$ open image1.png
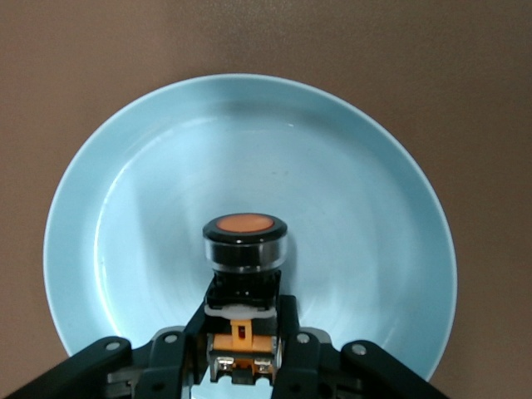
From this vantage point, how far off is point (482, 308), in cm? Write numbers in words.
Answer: fifteen centimetres
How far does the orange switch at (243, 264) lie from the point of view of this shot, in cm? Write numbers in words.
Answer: twelve centimetres
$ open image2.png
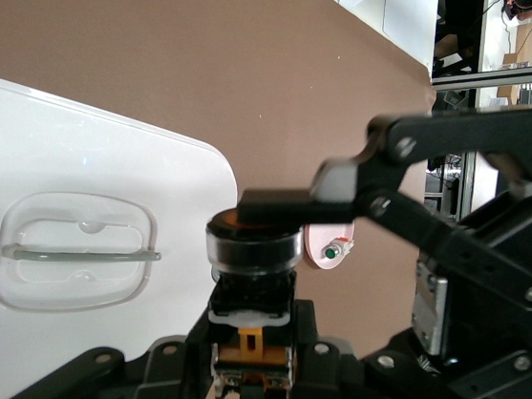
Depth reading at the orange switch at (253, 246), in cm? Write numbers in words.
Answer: twelve centimetres
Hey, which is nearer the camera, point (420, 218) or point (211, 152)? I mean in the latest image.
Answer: point (420, 218)
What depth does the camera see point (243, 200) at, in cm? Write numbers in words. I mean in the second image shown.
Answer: fourteen centimetres
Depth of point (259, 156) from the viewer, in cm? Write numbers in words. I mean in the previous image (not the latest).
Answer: fourteen centimetres
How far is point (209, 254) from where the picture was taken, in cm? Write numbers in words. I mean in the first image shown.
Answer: twelve centimetres
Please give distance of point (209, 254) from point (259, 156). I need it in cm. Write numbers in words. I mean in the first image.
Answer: five centimetres
